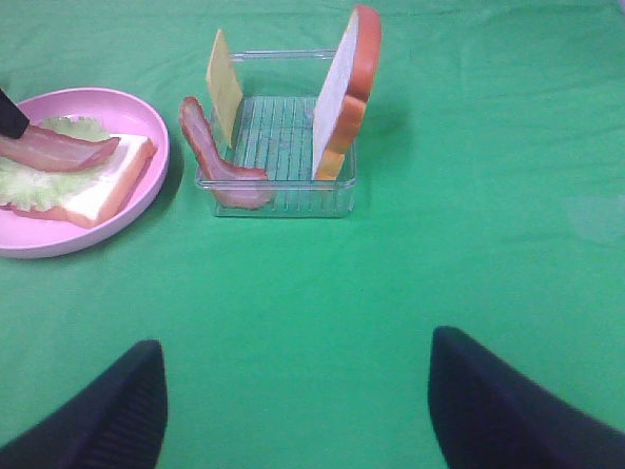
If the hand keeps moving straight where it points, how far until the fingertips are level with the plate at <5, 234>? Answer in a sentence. Projected onto the approach axis, the distance from the fingertips to the plate at <5, 234> comes to 34.0 cm.
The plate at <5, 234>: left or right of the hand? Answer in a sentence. Relative to the end effector, the plate at <5, 234> falls on the left.
